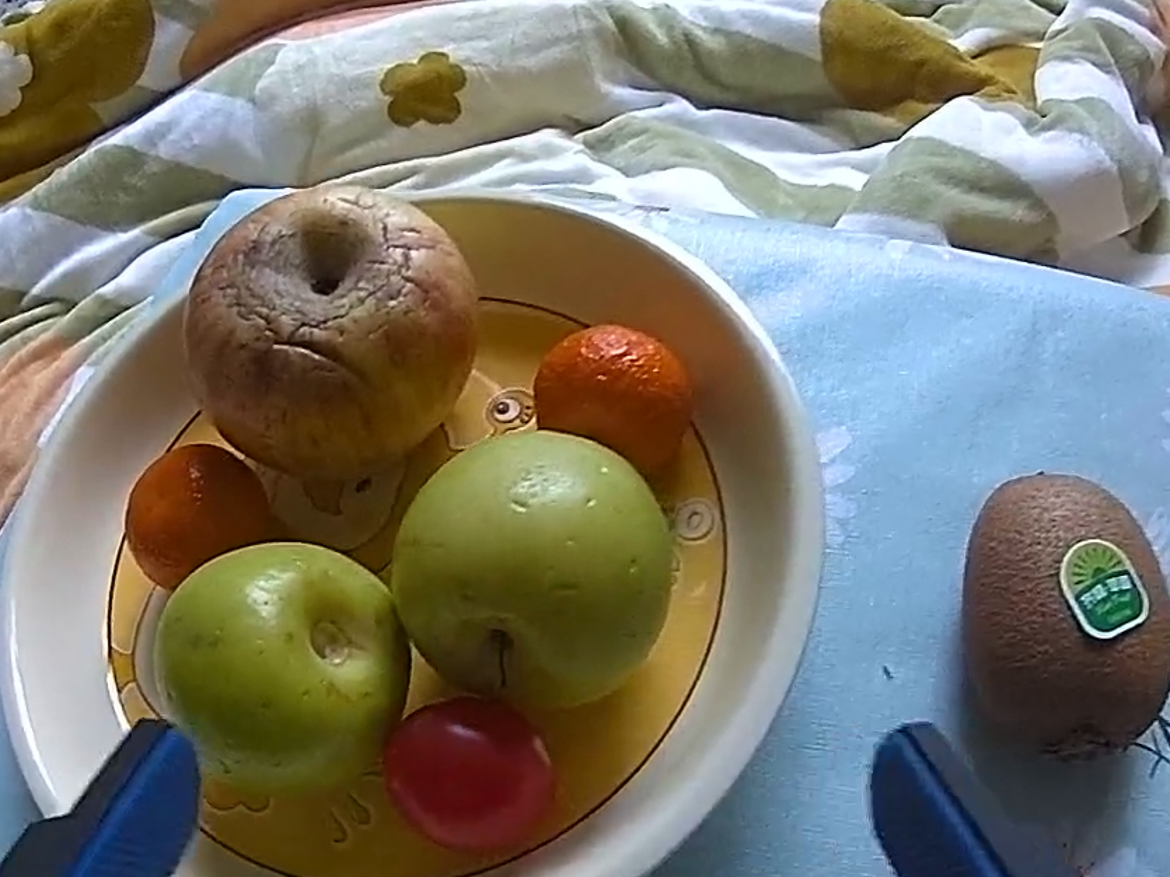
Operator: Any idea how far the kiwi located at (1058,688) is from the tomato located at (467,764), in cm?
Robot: 11.6 cm
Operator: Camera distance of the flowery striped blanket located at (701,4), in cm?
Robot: 57.4 cm
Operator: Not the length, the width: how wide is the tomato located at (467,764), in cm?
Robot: 3.2 cm
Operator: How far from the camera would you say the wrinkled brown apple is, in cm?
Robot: 17.7 cm
